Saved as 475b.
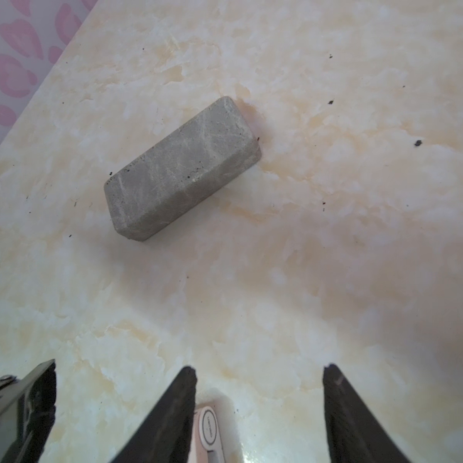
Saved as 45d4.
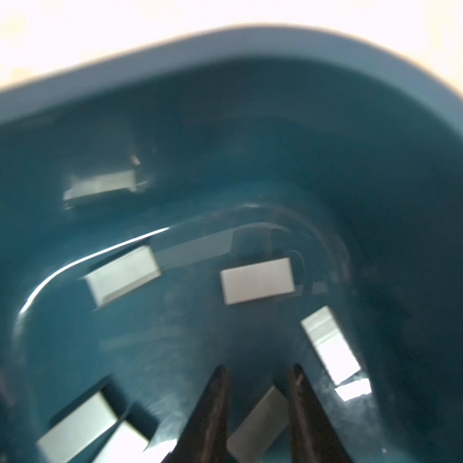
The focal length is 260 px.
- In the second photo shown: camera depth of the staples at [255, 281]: 3.9 in
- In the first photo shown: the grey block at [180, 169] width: 2.8 in
